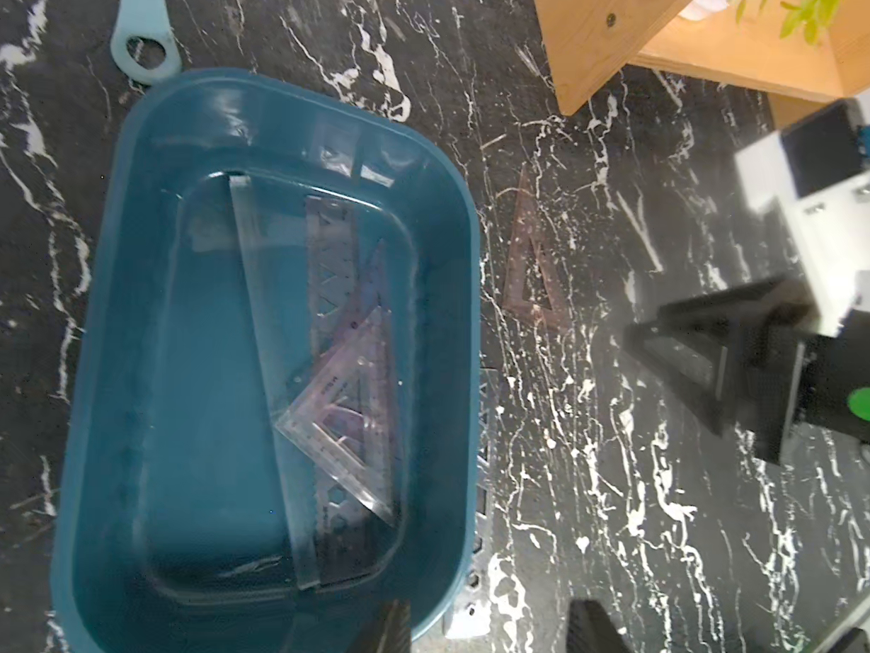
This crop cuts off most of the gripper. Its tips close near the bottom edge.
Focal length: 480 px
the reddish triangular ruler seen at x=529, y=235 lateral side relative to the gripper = Right
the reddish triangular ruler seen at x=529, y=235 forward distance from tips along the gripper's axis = 30.9 cm
